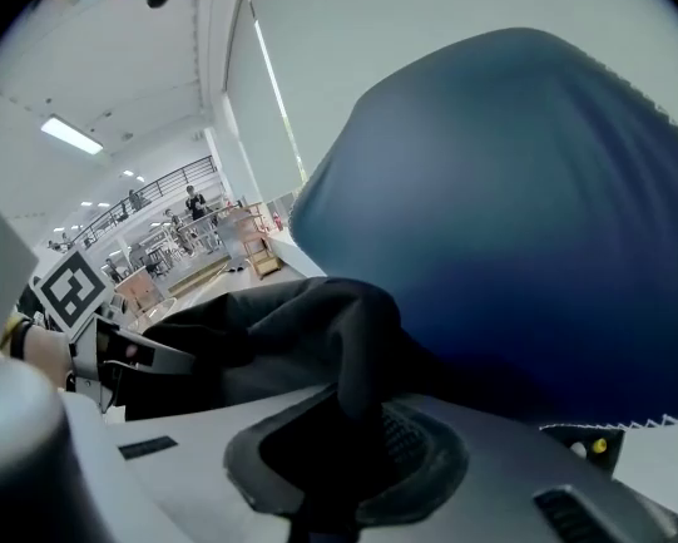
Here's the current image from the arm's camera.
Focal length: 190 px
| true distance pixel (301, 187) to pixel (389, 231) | 128.3 centimeters |
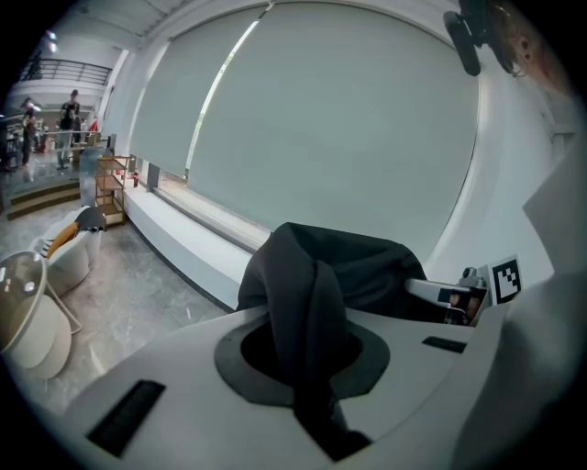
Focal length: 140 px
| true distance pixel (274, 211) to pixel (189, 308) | 92.6 centimeters |
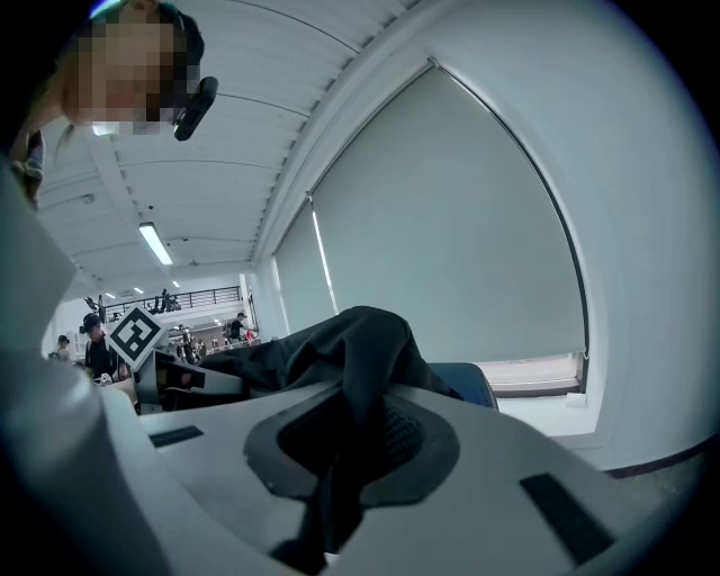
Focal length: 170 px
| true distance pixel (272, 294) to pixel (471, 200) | 329.0 centimeters |
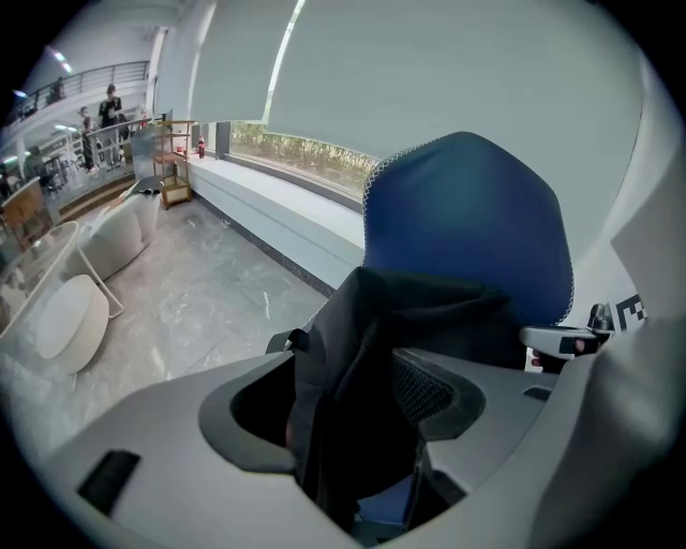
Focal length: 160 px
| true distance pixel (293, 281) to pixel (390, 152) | 78.9 centimeters |
